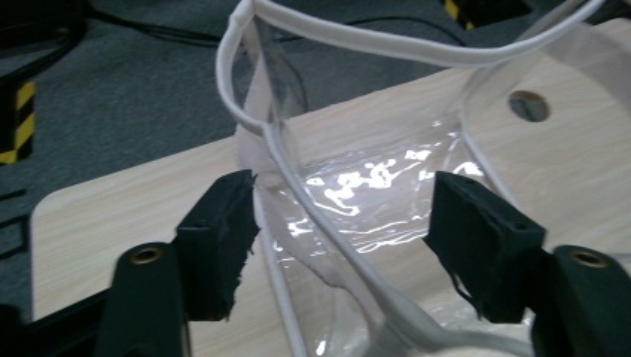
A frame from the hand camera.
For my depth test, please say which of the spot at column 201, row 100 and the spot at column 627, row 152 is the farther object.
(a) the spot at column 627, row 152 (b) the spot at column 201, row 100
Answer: b
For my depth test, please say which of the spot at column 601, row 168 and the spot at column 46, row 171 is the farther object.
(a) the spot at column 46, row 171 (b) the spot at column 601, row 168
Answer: a
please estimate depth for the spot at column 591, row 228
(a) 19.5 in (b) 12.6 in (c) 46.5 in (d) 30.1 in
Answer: b
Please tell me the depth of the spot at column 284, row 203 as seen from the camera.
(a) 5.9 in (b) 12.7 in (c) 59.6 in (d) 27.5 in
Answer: b
